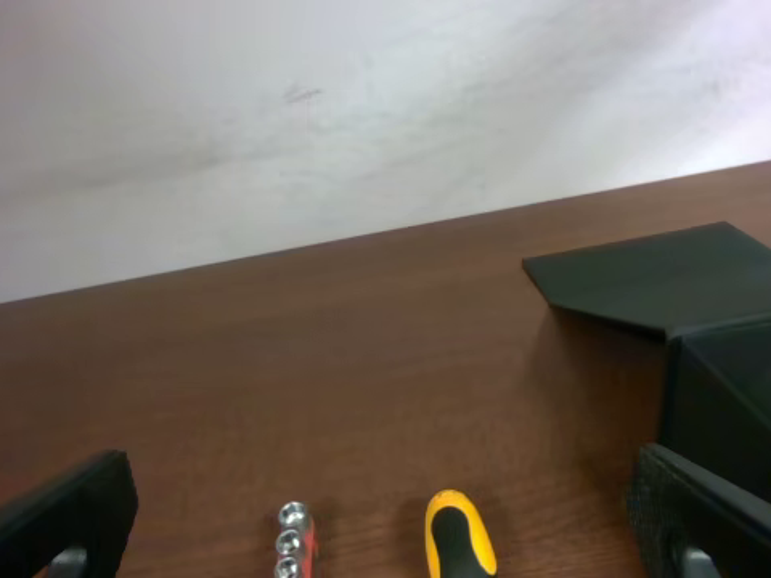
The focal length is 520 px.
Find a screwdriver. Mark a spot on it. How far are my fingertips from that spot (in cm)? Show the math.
Where the fingertips would meet: pixel (378, 475), depth ≈ 9.5 cm
Screwdriver: pixel (458, 548), depth ≈ 23.3 cm
Forward = object depth − fingertip depth = 23.3 − 9.5 = 13.8 cm
Right of the fingertips ≈ 3.4 cm
Down from the fingertips ≈ 8.2 cm
Distance = √(forward² + right² + down²) = √(13.8² + 3.4² + 8.2²) = 16.4 cm
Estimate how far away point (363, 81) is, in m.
0.551
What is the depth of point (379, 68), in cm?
54.6
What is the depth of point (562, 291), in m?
0.453
